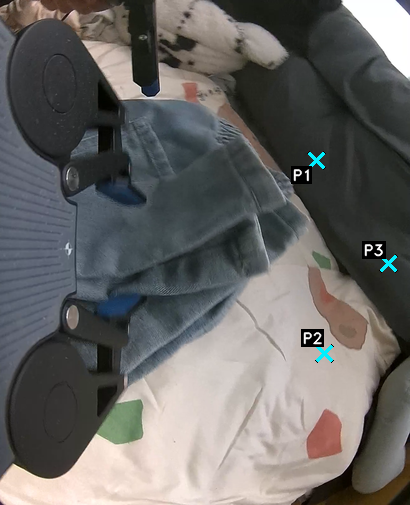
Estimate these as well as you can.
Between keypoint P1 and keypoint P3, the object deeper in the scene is keypoint P1.
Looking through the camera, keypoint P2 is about 254 millimetres away.
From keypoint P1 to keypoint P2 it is 335 millimetres.
